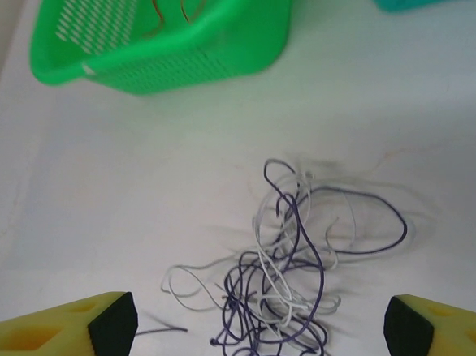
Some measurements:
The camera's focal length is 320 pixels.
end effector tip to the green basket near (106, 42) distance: 368 millimeters
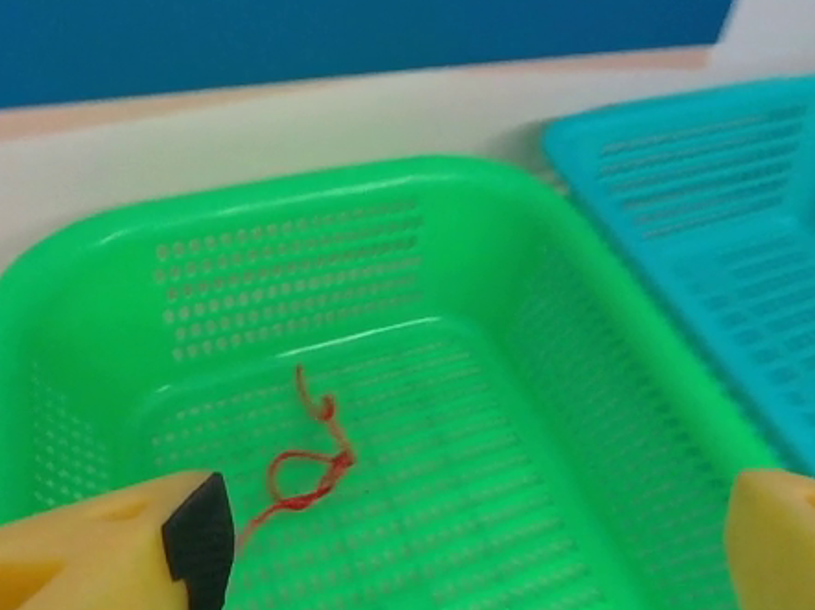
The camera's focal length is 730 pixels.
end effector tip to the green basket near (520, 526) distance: 260 millimeters
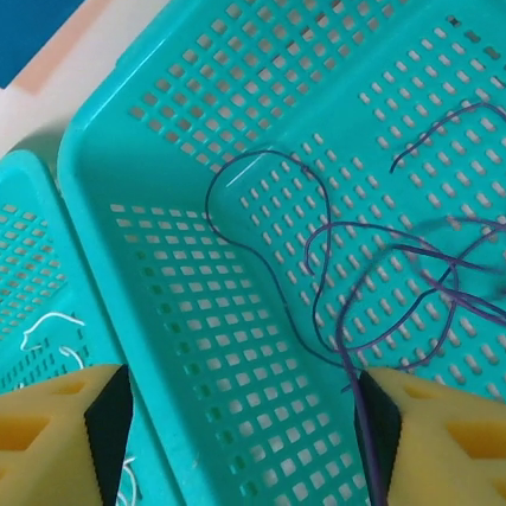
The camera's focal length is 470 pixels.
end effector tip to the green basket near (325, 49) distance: 223 millimeters
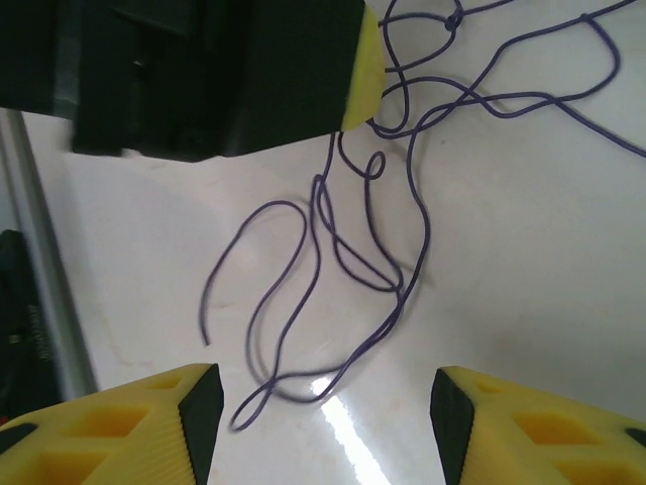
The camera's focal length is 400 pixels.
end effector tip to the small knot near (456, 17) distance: 167 millimeters
